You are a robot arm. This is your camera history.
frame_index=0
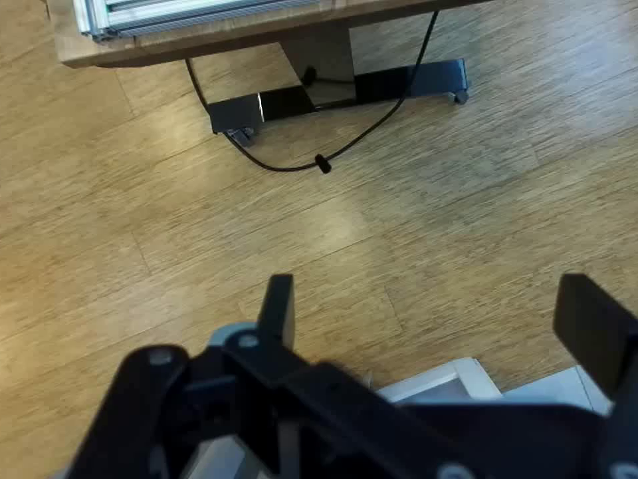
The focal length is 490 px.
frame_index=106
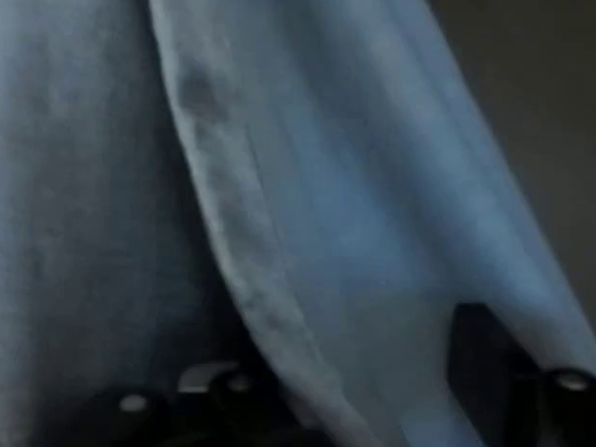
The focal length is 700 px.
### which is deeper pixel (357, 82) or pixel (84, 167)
pixel (357, 82)

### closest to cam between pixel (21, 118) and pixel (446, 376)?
pixel (21, 118)

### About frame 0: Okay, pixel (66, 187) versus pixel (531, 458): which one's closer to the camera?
pixel (531, 458)

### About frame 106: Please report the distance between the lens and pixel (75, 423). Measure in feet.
0.4 ft

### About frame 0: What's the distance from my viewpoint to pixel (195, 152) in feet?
4.0 ft

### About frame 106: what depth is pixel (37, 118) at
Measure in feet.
0.5 ft

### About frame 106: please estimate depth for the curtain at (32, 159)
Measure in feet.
0.4 ft

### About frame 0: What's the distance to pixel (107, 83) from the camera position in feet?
4.0 ft

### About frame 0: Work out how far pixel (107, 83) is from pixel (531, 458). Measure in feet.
4.4 ft

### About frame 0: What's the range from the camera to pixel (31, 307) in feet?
4.3 ft

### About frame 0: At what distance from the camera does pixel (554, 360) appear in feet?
3.9 ft

